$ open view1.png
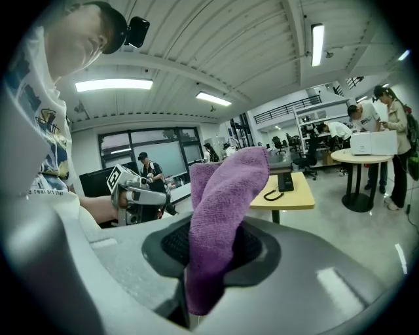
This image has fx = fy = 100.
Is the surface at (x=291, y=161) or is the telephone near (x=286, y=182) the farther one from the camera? I think the surface at (x=291, y=161).
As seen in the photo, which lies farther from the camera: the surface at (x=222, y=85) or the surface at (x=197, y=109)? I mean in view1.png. The surface at (x=197, y=109), it's more distant.
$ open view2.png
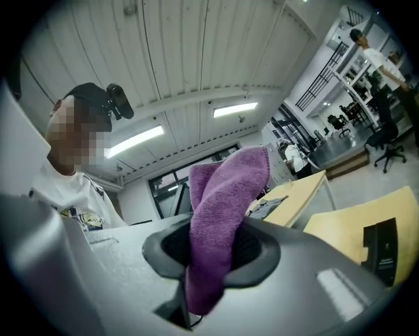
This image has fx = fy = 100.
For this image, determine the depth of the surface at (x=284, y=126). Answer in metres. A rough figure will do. Approximately 4.7 metres.
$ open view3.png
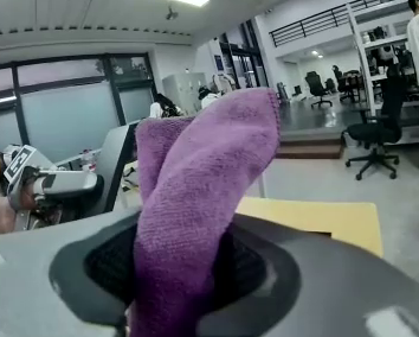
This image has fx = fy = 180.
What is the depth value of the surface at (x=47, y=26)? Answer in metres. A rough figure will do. 1.4 metres.
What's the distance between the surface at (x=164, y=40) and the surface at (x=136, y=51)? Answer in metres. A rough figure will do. roughly 0.6 metres
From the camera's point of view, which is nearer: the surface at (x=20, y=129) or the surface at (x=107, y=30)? I'd say the surface at (x=20, y=129).
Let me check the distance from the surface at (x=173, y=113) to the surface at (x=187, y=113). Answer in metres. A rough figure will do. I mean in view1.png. Somewhere around 0.5 metres.
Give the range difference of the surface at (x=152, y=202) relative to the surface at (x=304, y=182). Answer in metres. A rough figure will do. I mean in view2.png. 1.6 metres more distance.
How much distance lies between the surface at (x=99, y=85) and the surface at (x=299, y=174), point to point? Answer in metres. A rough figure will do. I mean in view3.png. ~3.4 metres
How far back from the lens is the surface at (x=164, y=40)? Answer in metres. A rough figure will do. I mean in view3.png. 3.0 metres or so.
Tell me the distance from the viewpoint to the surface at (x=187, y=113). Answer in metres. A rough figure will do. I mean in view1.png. The depth is 3.3 metres.
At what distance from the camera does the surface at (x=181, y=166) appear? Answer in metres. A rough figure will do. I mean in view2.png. Around 3.3 metres.
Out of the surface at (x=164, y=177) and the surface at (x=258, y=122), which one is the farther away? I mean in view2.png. It's the surface at (x=258, y=122).
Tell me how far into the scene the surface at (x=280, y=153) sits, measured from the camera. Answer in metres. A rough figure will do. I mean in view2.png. Around 3.4 metres.
